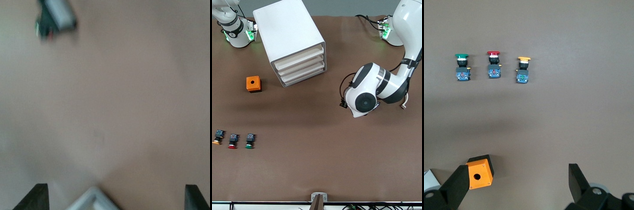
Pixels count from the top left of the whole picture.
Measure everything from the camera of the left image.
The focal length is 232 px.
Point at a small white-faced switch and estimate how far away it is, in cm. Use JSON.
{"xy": [57, 15], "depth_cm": 27.8}
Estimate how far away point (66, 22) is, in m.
0.284
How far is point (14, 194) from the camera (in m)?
0.582
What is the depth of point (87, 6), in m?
0.284
